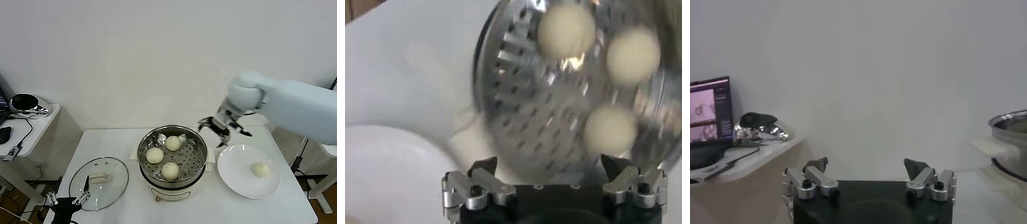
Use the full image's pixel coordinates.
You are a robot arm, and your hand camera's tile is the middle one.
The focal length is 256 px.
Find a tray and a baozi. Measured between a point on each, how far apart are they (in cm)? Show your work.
Tray: pixel (523, 102), depth ~ 33.6 cm
Baozi: pixel (565, 30), depth ~ 31.1 cm
Gap in the image plane ~ 10.3 cm
Depth gap = 33.6 - 31.1 = 2.5 cm
Straight-line distance = sqrt(gap in the image plane**2 + depth gap**2) = sqrt(10.3**2 + 2.5**2) = 10.6 cm
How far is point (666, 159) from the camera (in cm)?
33.9
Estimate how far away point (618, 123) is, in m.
0.34
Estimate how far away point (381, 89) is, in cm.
41.2
